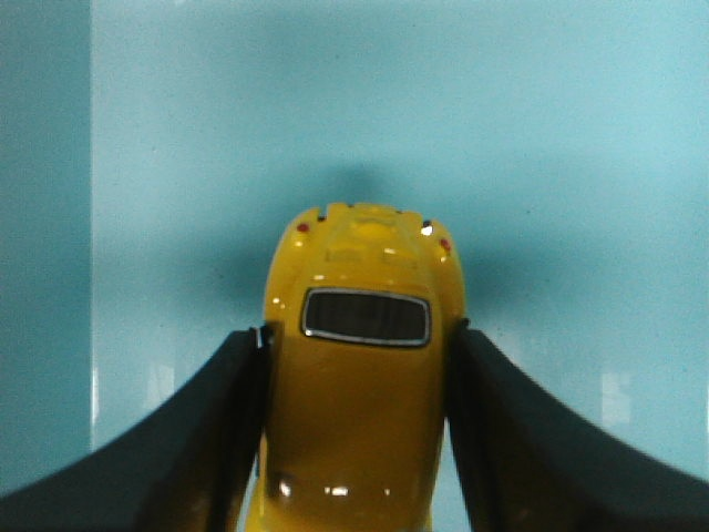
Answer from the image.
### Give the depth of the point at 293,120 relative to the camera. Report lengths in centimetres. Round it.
20

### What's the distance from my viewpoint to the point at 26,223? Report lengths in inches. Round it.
6

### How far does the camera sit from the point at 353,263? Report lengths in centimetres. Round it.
11

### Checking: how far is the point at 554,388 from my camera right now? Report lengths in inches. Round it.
8

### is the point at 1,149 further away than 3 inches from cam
Yep

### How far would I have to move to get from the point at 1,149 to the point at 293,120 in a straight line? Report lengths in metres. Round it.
0.09

